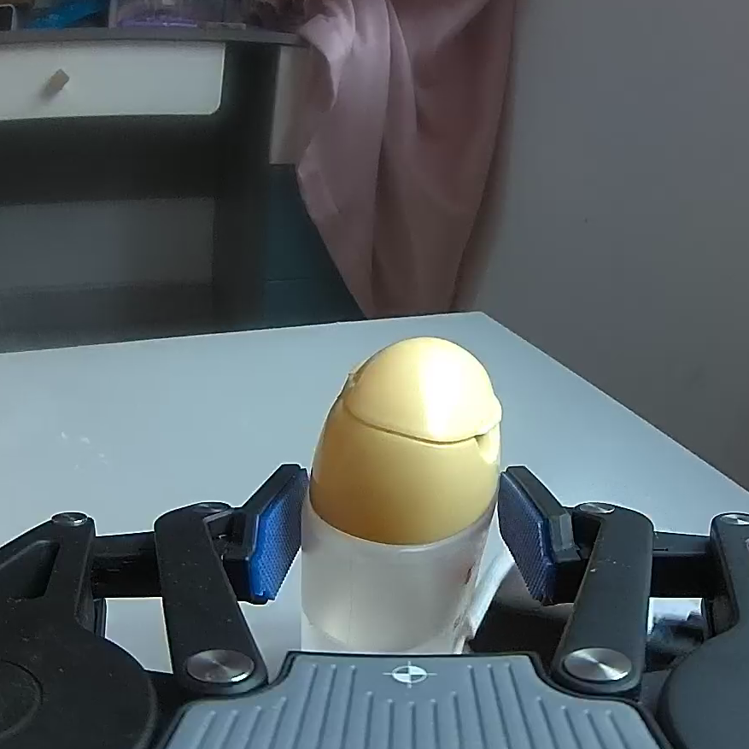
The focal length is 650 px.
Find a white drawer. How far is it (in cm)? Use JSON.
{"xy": [27, 79], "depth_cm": 91.2}
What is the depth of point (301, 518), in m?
0.12
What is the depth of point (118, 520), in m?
0.28
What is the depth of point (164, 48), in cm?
100.2
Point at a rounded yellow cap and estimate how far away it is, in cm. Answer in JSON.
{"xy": [407, 458], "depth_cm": 11.6}
